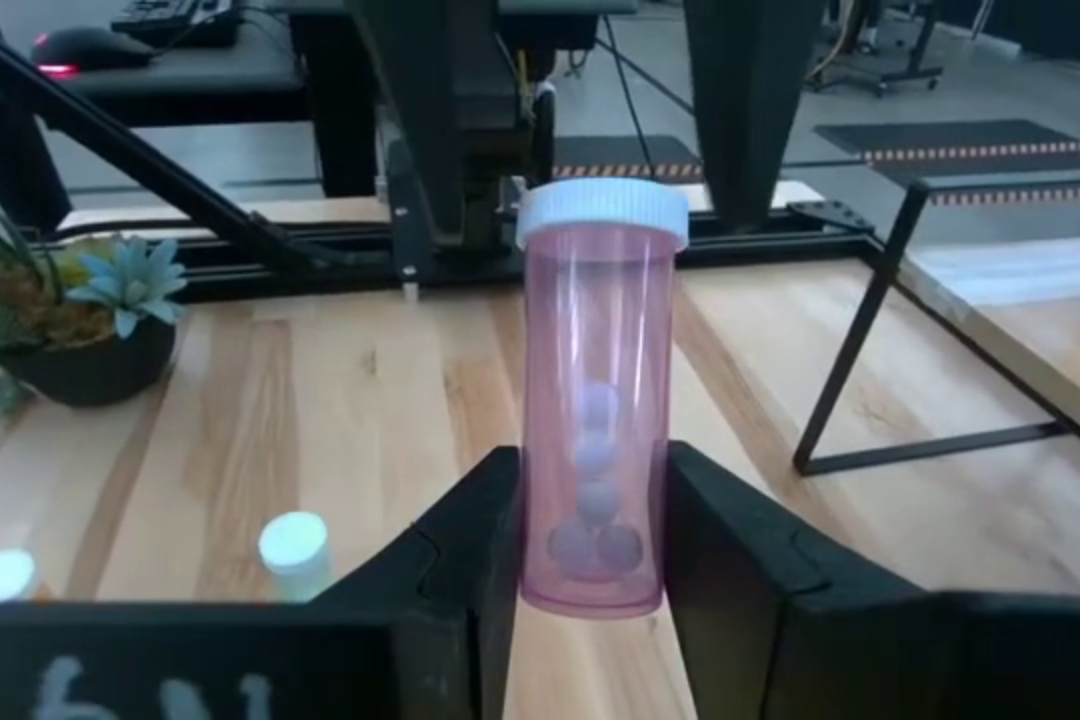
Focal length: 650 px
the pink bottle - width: 2 cm
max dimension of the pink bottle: 6 cm
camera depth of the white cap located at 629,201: 9 cm
